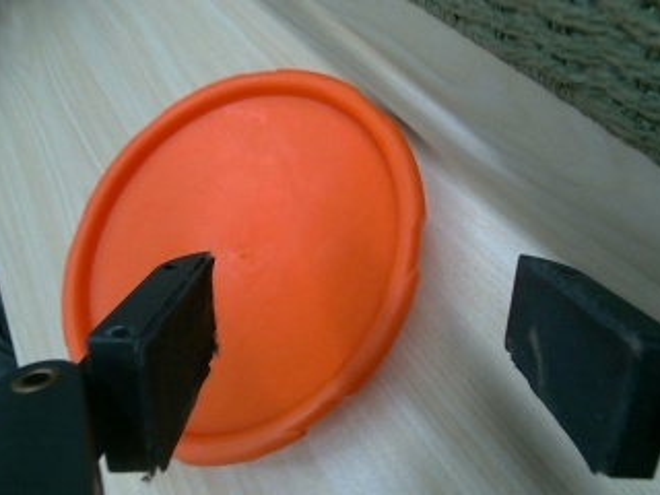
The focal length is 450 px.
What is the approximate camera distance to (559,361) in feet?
0.27

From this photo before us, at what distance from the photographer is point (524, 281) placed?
0.10 m

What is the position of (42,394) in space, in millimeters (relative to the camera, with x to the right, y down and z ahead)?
(-39, 20, 60)

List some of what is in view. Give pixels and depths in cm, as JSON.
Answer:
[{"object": "orange disc", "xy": [283, 225], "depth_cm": 17.2}]

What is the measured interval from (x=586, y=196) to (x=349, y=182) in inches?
3.04

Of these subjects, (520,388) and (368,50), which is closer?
(520,388)

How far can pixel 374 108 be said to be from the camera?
161 millimetres

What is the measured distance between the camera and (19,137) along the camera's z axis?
0.912ft

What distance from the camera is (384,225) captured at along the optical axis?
15.2 cm

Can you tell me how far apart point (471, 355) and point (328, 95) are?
0.11 m

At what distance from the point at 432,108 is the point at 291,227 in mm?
71

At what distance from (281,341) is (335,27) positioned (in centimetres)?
14.5

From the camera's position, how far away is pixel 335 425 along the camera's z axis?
0.15m

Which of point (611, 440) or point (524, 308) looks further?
point (524, 308)

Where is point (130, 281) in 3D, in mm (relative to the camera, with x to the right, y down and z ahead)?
(-82, 14, 183)

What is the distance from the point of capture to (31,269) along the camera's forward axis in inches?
9.03

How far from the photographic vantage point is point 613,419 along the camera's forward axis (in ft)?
0.23

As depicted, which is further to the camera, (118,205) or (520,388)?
(118,205)
